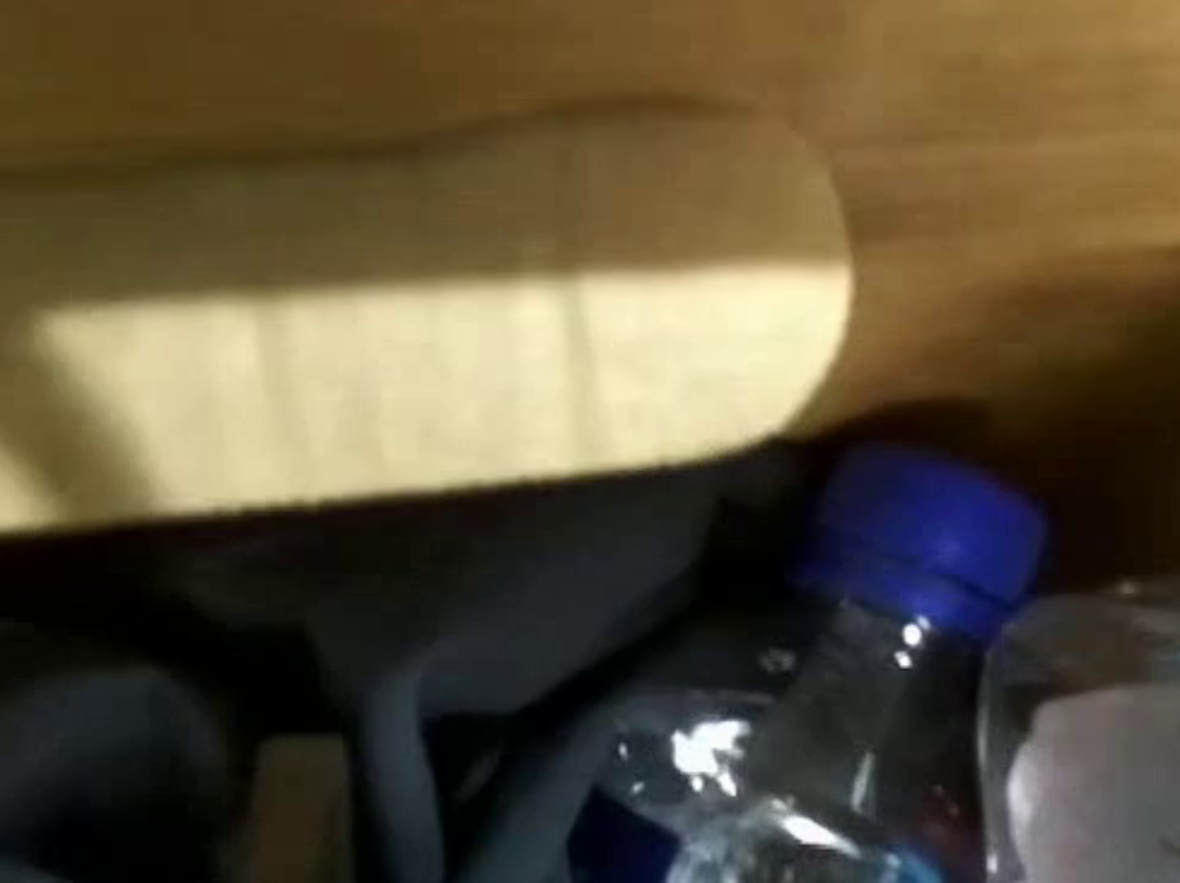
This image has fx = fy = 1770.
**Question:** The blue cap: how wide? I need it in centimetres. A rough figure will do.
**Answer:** Something like 3 cm.

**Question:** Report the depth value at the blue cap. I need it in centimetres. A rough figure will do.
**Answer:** It's about 23 cm away.

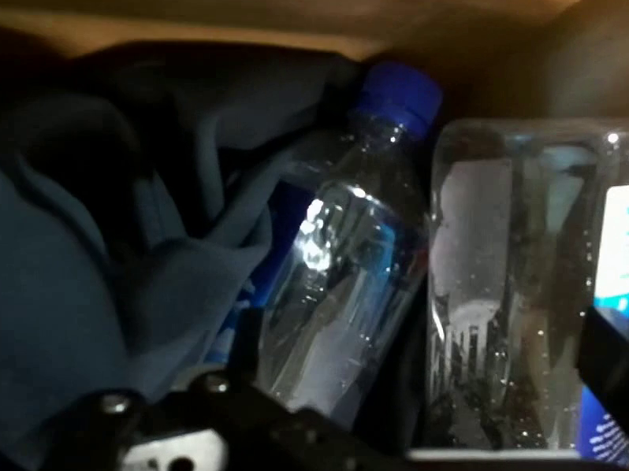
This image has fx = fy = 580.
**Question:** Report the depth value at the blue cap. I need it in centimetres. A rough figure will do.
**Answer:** It's about 20 cm away.

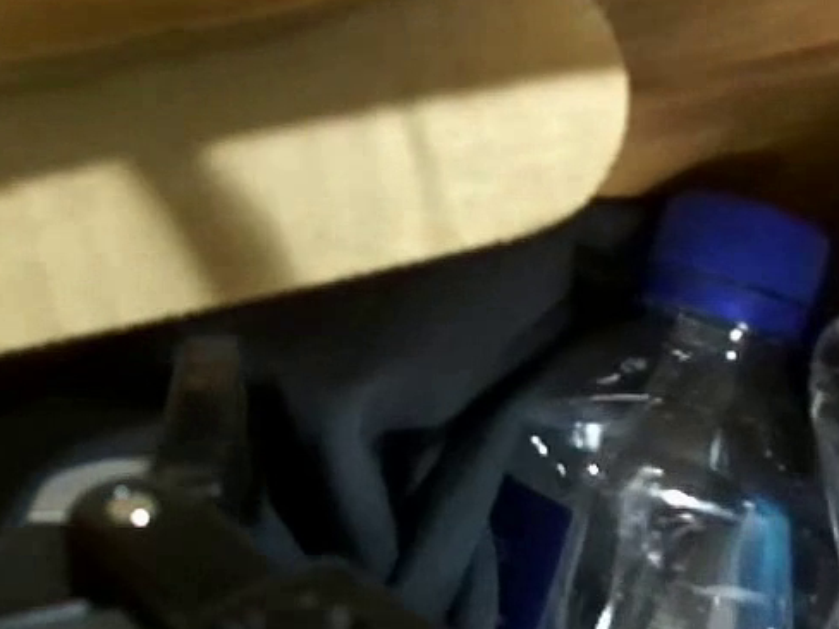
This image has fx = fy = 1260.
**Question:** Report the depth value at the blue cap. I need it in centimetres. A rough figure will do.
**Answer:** It's about 22 cm away.

